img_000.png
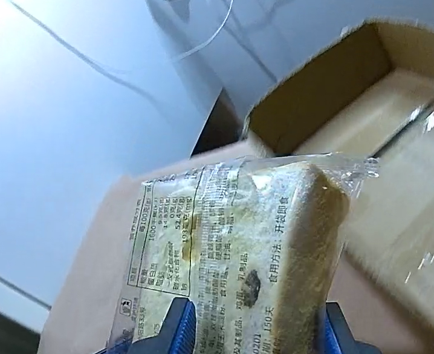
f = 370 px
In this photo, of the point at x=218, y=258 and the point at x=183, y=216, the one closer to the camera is the point at x=218, y=258.
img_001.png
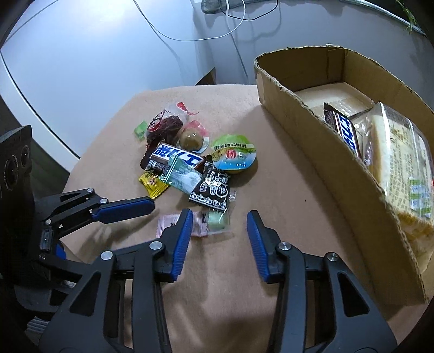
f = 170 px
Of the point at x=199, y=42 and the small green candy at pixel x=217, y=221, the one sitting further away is the point at x=199, y=42.
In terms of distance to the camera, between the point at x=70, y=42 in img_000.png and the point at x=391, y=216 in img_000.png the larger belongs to the point at x=70, y=42 in img_000.png.
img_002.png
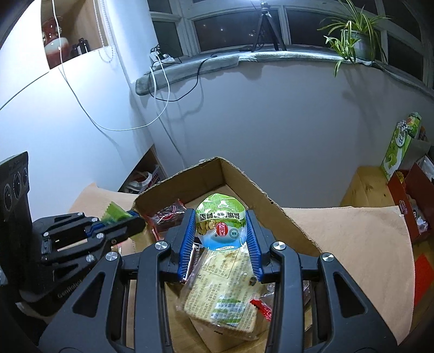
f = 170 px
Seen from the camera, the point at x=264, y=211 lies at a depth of 21 cm.
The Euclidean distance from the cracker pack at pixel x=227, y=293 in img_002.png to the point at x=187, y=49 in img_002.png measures 137 cm.
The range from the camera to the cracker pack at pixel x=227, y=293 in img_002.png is 14 cm.
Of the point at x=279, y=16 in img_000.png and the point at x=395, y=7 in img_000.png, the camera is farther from the point at x=279, y=16 in img_000.png.
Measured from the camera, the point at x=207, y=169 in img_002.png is 27 cm away.
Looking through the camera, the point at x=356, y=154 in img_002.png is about 52 cm away.
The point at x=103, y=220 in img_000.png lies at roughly 53 cm from the camera.
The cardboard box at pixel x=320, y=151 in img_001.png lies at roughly 10 cm from the camera.
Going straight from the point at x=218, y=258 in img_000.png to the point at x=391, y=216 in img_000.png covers 17 cm.
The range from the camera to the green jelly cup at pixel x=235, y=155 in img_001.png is 14 cm.
